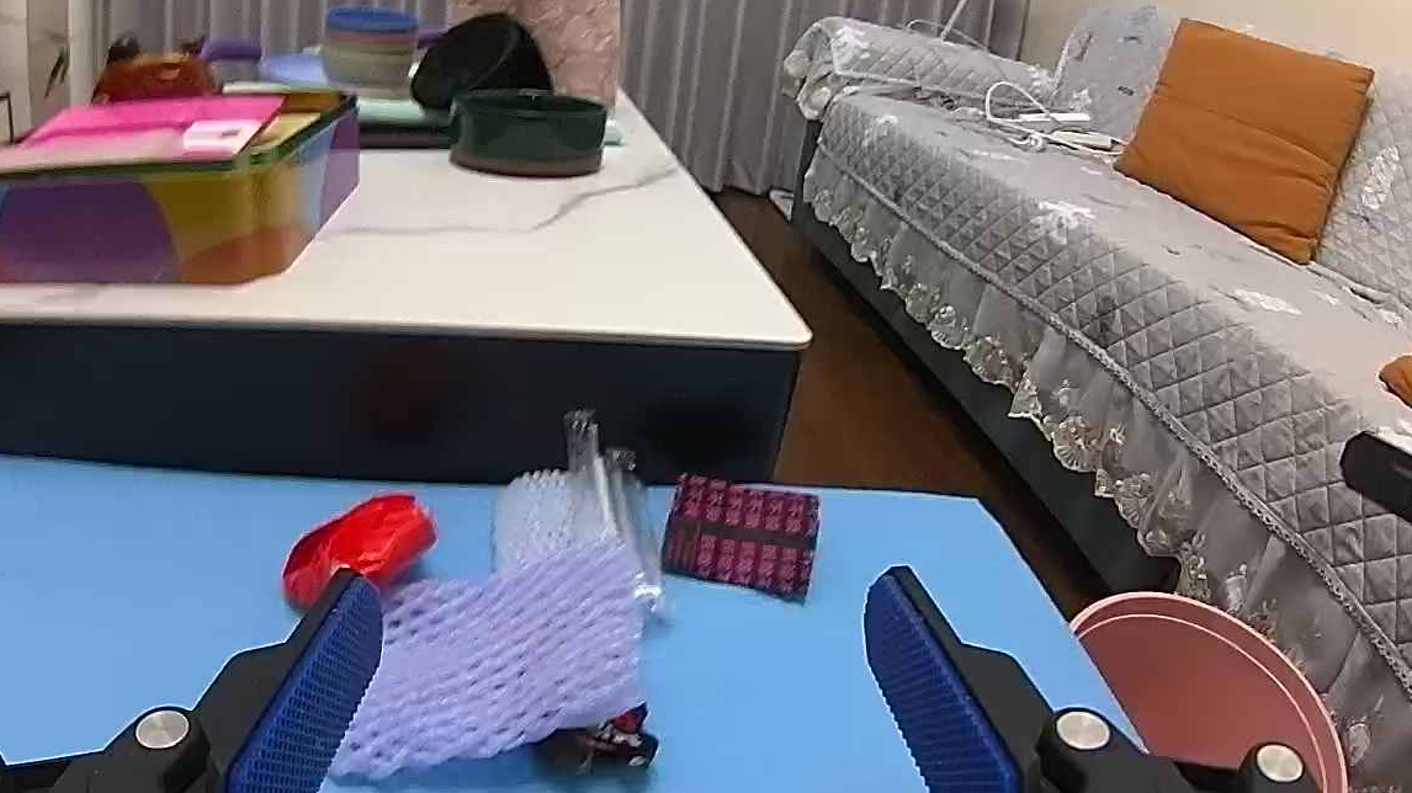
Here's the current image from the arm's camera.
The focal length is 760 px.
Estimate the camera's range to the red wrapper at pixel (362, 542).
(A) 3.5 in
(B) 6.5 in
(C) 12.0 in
(C) 12.0 in
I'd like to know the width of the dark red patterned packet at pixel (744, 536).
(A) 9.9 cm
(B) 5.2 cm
(B) 5.2 cm
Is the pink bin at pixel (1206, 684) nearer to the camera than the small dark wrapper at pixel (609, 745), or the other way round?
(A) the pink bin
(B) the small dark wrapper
(B) the small dark wrapper
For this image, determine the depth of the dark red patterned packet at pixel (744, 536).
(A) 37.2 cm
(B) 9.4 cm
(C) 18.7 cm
(A) 37.2 cm
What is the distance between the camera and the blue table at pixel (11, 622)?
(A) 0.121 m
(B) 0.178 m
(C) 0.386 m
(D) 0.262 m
(D) 0.262 m
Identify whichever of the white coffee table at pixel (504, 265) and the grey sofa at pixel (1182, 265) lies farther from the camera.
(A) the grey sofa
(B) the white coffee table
(A) the grey sofa
